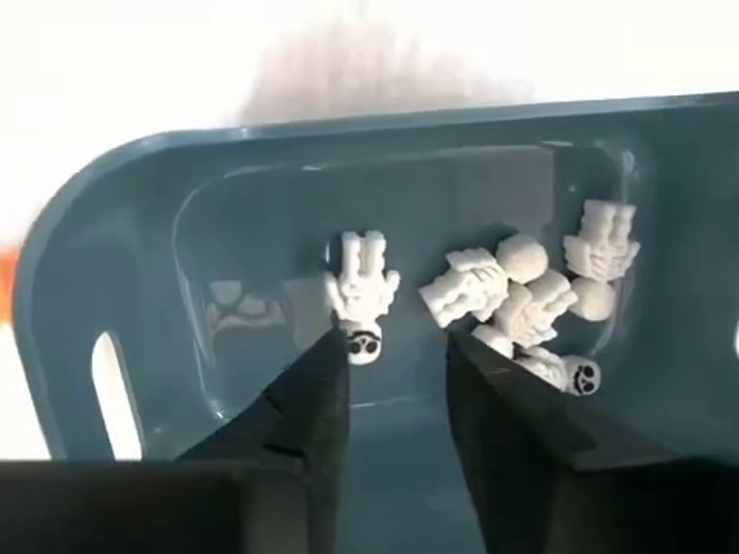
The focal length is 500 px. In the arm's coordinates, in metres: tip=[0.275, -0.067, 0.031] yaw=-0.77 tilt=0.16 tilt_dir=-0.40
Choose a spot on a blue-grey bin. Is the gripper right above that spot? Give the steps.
Blue-grey bin: at (410, 200)
Where the gripper would land: (385, 316)
Error right in the picture ≈ 0.008 m
Error up in the picture ≈ 0.030 m
Picture right, in the arm's axes = (cos(yaw), sin(yaw)) = (cos(-0.77), sin(-0.77)) = (0.718, -0.696)
Picture up, in the arm's axes = (-sin(yaw), cos(yaw)) = (0.696, 0.718)
Move = error right × picture right + error up × picture up = 0.008 × (0.718, -0.696) + 0.030 × (0.696, 0.718) = (0.027, 0.016) m
New position = tip + move = (0.275, -0.067) + (0.027, 0.016) = (0.302, -0.051) m
Distance to move = √(0.027² + 0.016²) = 0.031 m
Lined up (within 0.02 m)? 0.031 ≥ 0.02, so no
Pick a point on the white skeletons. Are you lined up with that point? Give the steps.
White skeletons: at (525, 300)
Where the gripper would land: (385, 316)
Error right in the picture ≈ 0.039 m
Error up in the picture ≈ 0.003 m
Picture right, in the arm's axes = (cos(yaw), sin(yaw)) = (cos(-0.77), sin(-0.77)) = (0.718, -0.696)
Picture up, in the arm's axes = (-sin(yaw), cos(yaw)) = (0.696, 0.718)
Move = error right × picture right + error up × picture up = 0.039 × (0.718, -0.696) + 0.003 × (0.696, 0.718) = (0.030, -0.025) m
New position = tip + move = (0.275, -0.067) + (0.030, -0.025) = (0.305, -0.092) m
Distance to move = √(0.030² + (-0.025)²) = 0.039 m
Lined up (within 0.02 m)? 0.039 ≥ 0.02, so no
